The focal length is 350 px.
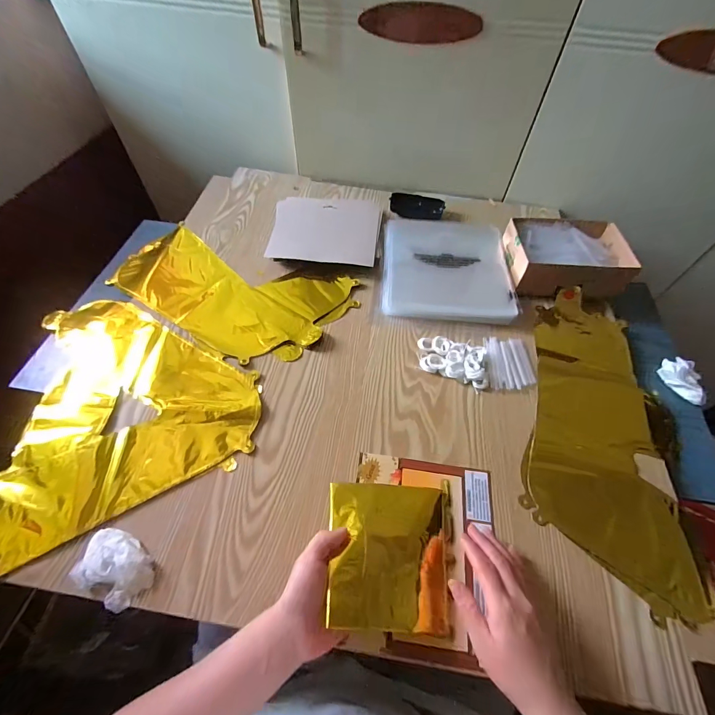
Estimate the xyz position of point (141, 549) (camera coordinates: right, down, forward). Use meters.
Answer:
(-0.234, 0.208, 0.382)

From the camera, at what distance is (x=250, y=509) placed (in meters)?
0.41

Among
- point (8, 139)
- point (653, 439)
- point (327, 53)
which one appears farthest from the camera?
point (8, 139)

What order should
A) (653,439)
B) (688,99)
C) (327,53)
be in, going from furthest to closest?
(688,99)
(327,53)
(653,439)

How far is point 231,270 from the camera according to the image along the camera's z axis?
2.097ft

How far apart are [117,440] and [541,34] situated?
896 mm

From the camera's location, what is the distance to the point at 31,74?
2.814 ft

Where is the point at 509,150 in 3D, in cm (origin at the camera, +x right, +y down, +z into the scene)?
(31.1, -42.4, 72.1)

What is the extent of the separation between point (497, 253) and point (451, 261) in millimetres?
87

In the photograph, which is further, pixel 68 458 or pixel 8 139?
pixel 8 139

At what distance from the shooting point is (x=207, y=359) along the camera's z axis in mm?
521

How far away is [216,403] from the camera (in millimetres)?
484

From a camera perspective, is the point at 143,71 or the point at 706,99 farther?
the point at 143,71

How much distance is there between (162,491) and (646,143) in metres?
1.14

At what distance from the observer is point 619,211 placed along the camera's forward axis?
861mm

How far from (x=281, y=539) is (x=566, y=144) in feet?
3.17

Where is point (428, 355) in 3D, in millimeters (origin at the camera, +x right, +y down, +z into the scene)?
(106, -3, 526)

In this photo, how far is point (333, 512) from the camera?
0.38 m

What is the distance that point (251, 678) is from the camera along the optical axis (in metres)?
0.29

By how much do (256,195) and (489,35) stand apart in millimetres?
515

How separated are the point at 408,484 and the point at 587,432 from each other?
0.26 m

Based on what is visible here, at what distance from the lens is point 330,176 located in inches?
31.32
